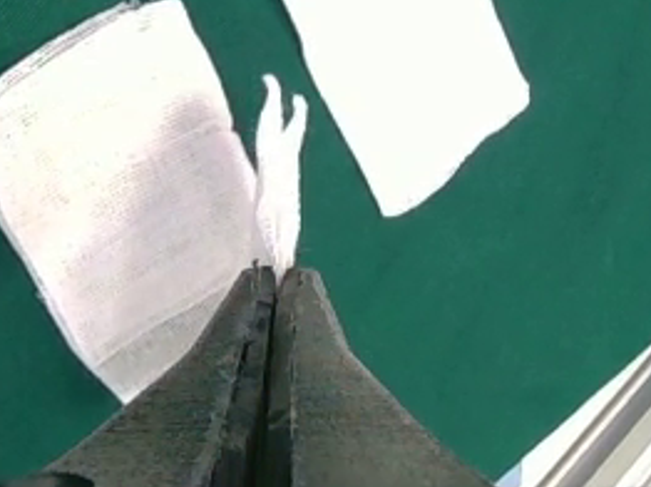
**Point (x=528, y=224) is how far from point (x=627, y=23)?
a. 9.9 in
b. 4.8 in
c. 20.3 in
d. 2.4 in**
d

**camera to point (x=180, y=90) distance pls
a. 69.1 in
b. 7.2 in
c. 15.3 in
d. 32.5 in**
b

**Find the distance between point (x=406, y=301) and point (x=505, y=157).
a. 1.1 in
b. 1.7 in
c. 0.7 in
d. 0.5 in**
b

**Work out which of point (x=132, y=98) and point (x=528, y=224) is closer to the camera.
a. point (x=132, y=98)
b. point (x=528, y=224)**
a

**distance camera point (x=503, y=463)
a. 17.9 in
b. 11.2 in**
b

**What's the depth to point (x=406, y=301)?
a. 9.4 in
b. 16.6 in**
a

